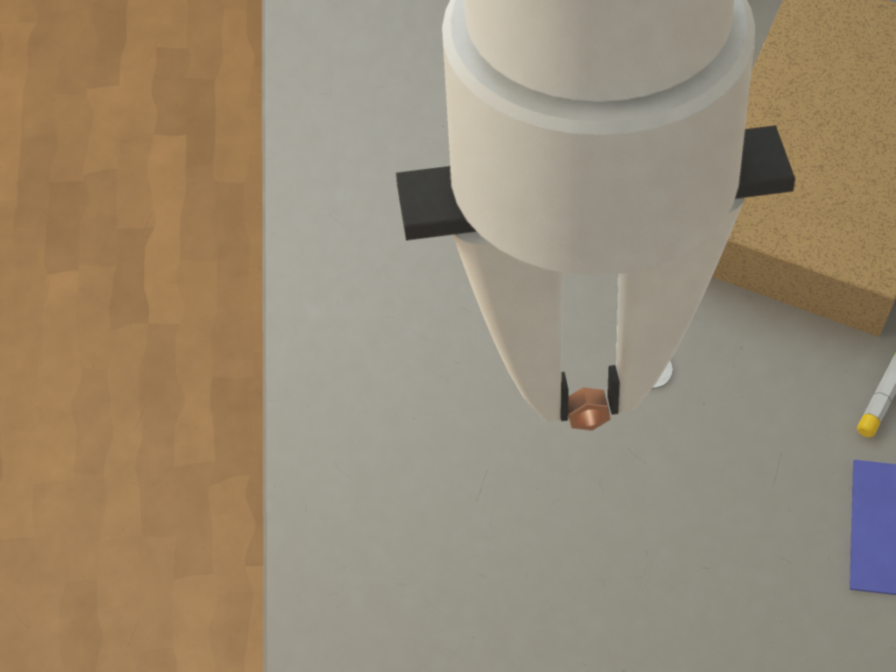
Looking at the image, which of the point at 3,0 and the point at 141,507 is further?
the point at 3,0

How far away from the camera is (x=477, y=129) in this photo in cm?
44.2

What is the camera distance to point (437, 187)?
1.599ft

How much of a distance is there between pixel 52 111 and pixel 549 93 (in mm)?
1562

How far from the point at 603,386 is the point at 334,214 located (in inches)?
7.02

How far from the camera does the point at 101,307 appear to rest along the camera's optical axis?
1799mm

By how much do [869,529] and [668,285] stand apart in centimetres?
42.5

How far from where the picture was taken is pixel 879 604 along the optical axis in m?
0.876

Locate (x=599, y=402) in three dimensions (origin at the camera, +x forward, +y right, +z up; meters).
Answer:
(0.563, 0.048, -0.021)

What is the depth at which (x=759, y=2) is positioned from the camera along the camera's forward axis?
1.048 m

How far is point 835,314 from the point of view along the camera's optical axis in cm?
94.2

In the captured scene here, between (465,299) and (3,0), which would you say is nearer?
(465,299)

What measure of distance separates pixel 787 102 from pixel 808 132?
22 millimetres

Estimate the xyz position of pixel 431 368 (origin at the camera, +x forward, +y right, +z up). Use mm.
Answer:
(940, -8, -17)

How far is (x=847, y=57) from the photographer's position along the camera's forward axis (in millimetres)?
977

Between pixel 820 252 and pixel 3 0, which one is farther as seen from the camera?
pixel 3 0

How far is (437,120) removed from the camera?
1013 mm
